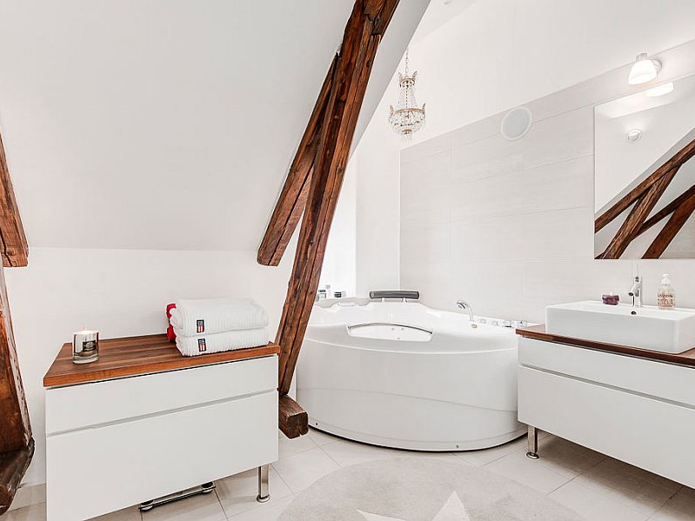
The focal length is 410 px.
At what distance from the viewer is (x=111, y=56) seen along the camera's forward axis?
52.9 inches

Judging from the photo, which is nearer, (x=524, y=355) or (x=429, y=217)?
(x=524, y=355)

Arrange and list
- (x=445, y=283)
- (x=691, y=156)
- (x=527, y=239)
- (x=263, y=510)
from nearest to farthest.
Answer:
(x=263, y=510) → (x=691, y=156) → (x=527, y=239) → (x=445, y=283)

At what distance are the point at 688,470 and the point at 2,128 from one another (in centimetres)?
302

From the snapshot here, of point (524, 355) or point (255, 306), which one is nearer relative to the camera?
point (255, 306)

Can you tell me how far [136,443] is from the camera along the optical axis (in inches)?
61.6

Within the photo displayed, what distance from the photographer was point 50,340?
187cm

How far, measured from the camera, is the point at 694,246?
219 cm

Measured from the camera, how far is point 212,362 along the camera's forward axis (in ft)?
5.67

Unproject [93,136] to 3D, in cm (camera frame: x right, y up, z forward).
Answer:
(-100, 48, 155)

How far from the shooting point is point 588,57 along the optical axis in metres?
2.63

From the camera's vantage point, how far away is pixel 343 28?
1.64 metres

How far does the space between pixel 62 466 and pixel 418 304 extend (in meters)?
2.74

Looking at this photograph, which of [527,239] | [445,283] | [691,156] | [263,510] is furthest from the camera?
[445,283]

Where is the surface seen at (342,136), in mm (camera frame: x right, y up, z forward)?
(-25, 531, 1731)

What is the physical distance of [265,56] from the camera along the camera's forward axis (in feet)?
5.15

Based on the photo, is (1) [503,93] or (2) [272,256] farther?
(1) [503,93]

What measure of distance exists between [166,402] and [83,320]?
0.71 meters

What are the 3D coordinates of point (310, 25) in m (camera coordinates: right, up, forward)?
(-0.15, 0.91, 1.56)

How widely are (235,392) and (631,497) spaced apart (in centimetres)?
193

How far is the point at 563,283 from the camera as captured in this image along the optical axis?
8.89ft

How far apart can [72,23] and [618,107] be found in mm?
2763

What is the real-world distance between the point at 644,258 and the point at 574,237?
40cm
